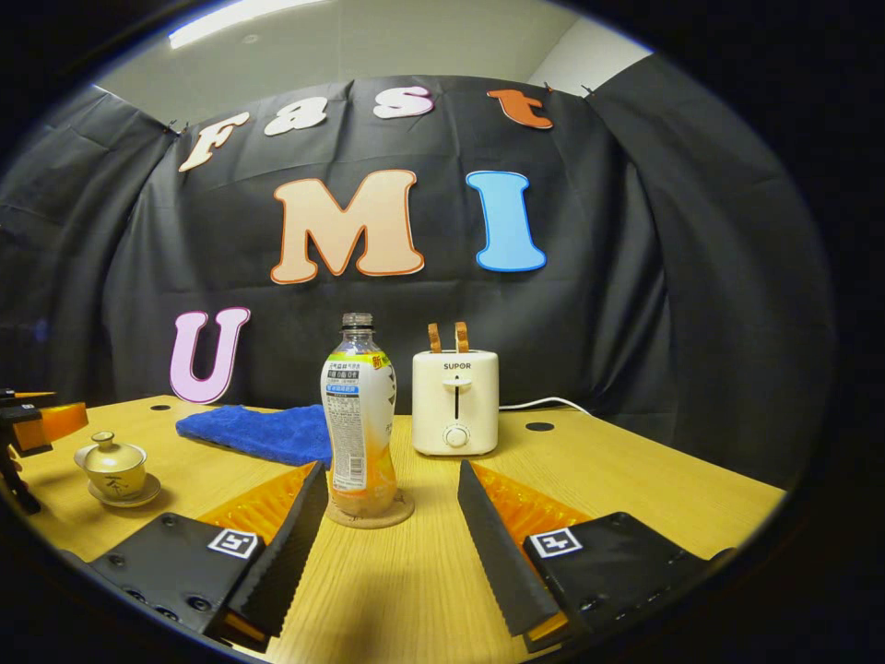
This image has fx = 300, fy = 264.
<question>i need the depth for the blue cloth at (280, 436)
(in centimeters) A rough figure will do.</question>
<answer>around 42 centimeters</answer>
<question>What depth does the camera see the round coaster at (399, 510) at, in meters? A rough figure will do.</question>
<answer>around 0.27 meters</answer>
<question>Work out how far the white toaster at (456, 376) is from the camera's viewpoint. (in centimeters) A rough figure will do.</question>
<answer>around 42 centimeters</answer>
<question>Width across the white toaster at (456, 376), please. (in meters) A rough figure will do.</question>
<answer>around 0.13 meters</answer>
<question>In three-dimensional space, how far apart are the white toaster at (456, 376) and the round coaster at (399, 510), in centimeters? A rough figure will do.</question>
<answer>around 23 centimeters</answer>
